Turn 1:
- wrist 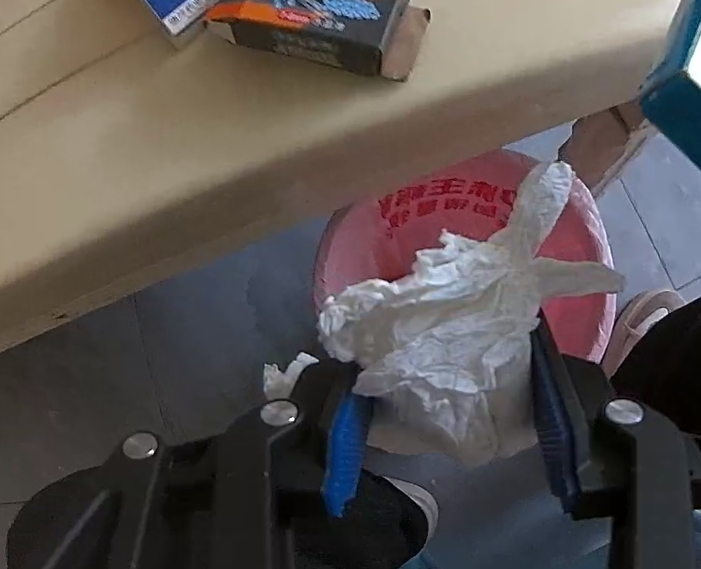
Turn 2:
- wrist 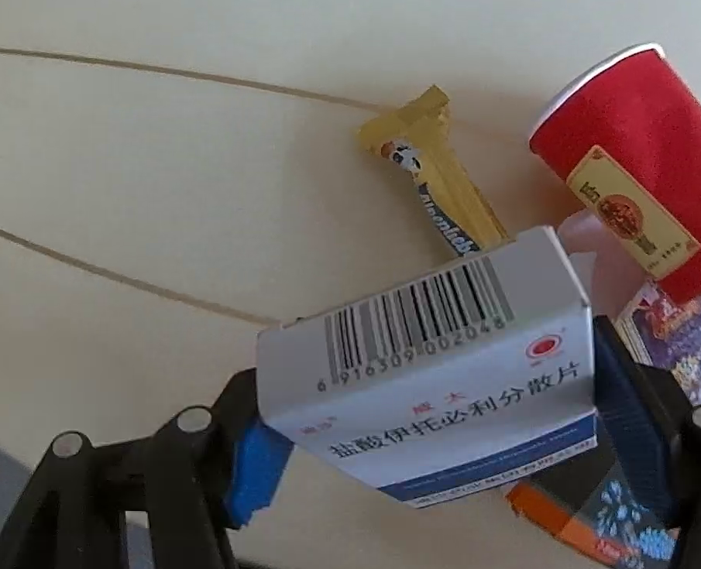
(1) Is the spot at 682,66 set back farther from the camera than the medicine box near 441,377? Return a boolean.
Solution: True
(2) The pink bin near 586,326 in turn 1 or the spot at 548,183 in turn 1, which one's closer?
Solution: It's the spot at 548,183 in turn 1.
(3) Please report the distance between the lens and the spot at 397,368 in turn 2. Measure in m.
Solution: 0.076 metres from the camera.
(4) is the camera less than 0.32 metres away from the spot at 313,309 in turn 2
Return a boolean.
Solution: True
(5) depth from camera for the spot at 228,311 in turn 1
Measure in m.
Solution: I'd say 0.684 metres.
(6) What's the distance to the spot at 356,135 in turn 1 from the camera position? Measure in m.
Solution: Its depth is about 0.215 metres.
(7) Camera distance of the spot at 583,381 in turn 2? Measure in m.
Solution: Looks like 0.088 metres.
